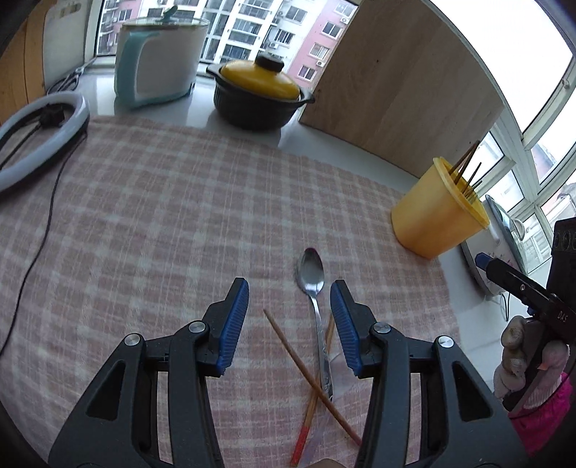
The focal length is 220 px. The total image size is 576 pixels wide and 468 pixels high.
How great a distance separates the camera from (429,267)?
0.36 metres

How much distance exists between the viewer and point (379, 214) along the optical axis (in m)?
0.37

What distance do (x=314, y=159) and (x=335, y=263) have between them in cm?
19.5

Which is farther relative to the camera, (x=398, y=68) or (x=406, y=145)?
(x=406, y=145)

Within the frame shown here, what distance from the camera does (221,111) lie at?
322 millimetres

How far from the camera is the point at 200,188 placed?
245mm

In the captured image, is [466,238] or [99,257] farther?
[466,238]

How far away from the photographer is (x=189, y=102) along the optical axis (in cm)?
33.5

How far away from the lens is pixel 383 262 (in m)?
0.31

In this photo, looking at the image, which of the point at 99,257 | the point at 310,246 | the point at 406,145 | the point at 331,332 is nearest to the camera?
the point at 99,257

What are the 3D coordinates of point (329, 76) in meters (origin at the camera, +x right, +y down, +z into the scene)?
(0.083, -0.312, 0.359)

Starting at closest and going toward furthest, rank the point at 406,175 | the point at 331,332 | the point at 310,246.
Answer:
1. the point at 331,332
2. the point at 310,246
3. the point at 406,175

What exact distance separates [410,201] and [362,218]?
0.302ft

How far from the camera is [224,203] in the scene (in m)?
0.25

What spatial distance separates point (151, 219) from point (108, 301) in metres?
0.10

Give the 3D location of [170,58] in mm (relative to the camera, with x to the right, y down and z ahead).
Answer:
(-184, -272, 231)

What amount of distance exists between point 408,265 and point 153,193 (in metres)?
0.38

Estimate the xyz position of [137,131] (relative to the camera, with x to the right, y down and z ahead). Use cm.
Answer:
(-21.9, -14.7, 24.7)

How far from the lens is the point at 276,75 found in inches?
11.77

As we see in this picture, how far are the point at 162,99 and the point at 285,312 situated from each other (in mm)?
387

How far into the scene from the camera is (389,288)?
0.29m

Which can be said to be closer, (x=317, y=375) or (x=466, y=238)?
(x=317, y=375)

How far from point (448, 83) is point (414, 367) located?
60.7cm
